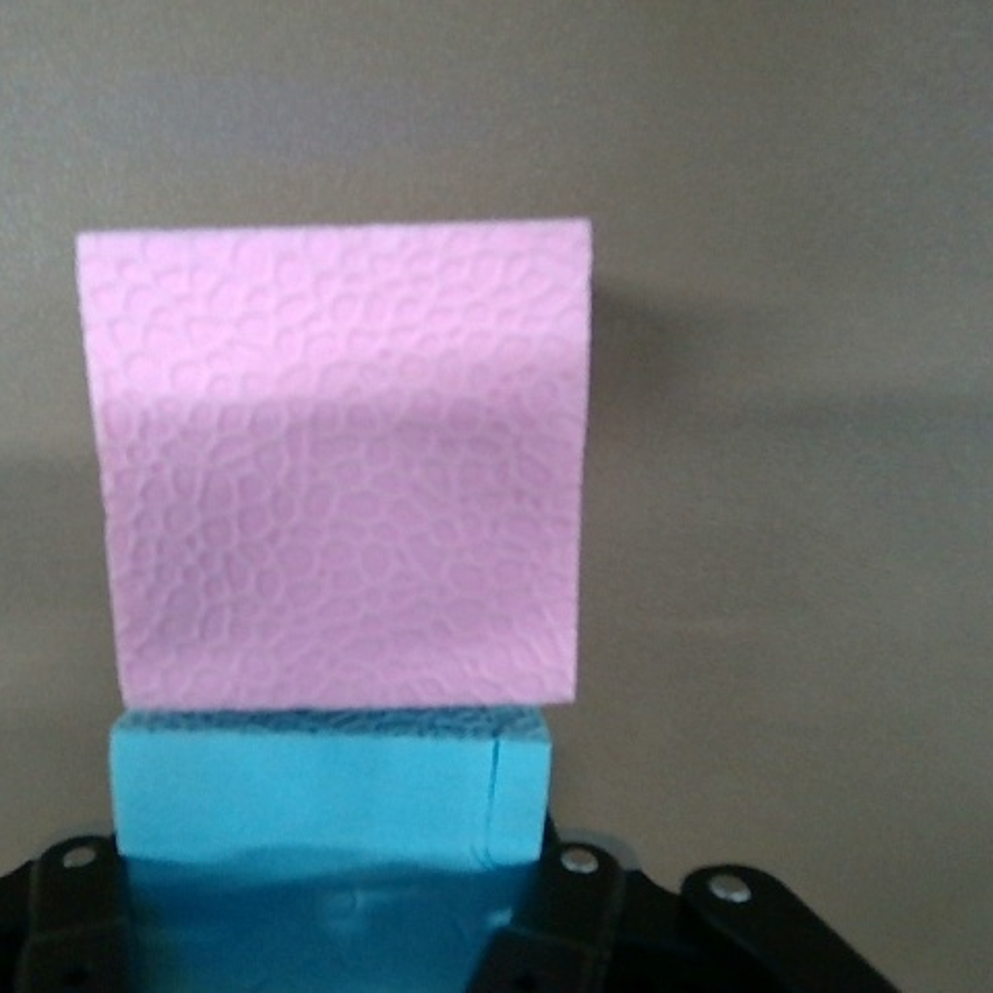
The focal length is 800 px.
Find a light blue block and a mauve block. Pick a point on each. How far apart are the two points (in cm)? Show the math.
Light blue block: pixel (323, 783), depth ≈ 10.4 cm
Mauve block: pixel (338, 468), depth ≈ 9.4 cm
Difference in the image plane ≈ 4.1 cm
Depth difference = 10.4 − 9.4 = 1.0 cm
Total distance = √(difference in the image plane² + depth difference²) = √(4.1² + 1.0²) = 4.2 cm
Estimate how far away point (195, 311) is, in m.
0.091
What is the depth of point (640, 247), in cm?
14.7
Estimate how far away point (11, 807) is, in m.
0.175
